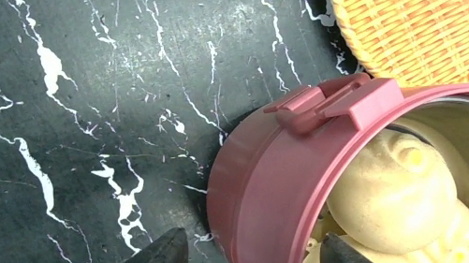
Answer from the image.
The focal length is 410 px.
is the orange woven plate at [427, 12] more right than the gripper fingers Yes.
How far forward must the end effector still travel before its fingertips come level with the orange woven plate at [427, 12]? 9 inches.
